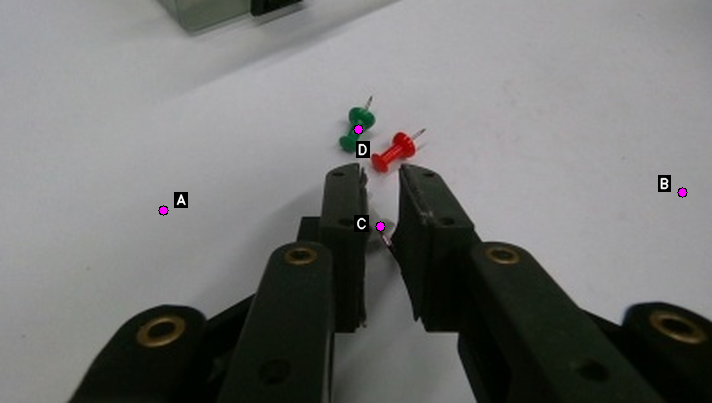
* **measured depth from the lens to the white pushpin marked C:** 0.113 meters.
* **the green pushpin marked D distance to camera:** 0.125 meters.
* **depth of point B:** 0.151 meters.
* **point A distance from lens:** 0.104 meters.
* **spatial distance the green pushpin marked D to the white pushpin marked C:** 0.033 meters.
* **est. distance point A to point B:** 0.186 meters.
